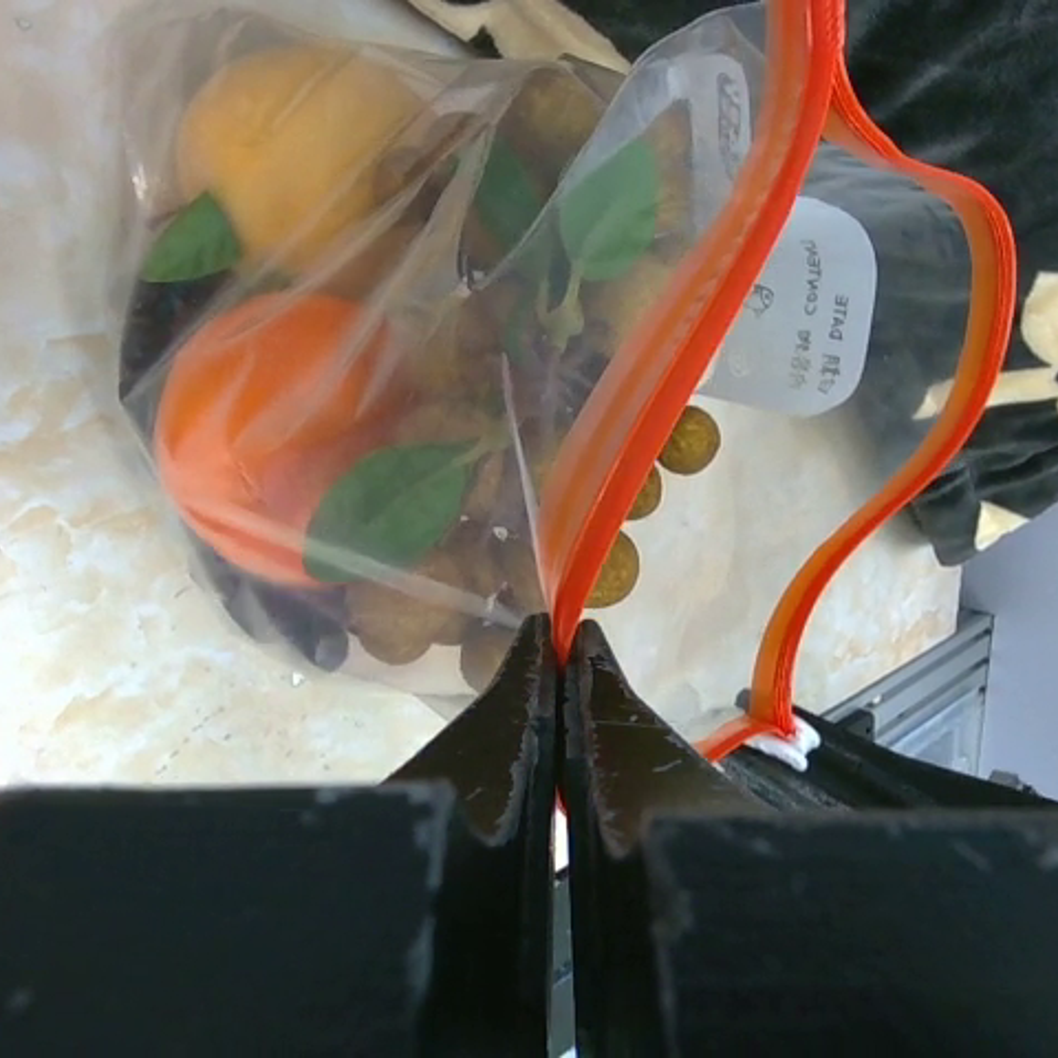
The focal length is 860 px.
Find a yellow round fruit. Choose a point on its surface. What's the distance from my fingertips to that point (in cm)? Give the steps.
Where the fingertips would meet: at (565, 641), depth ≈ 14.9 cm
Yellow round fruit: at (287, 126), depth ≈ 27.6 cm
Ahead = object depth - fingertip depth = 27.6 - 14.9 = 12.7 cm
Right of the fingertips ≈ -8.9 cm
Down from the fingertips ≈ -14.9 cm
Distance = √(ahead² + right² + down²) = √(12.7² + (-8.9)² + (-14.9)²) = 21.5 cm
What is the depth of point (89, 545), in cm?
29.2
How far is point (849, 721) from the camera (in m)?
0.65
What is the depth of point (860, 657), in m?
0.65
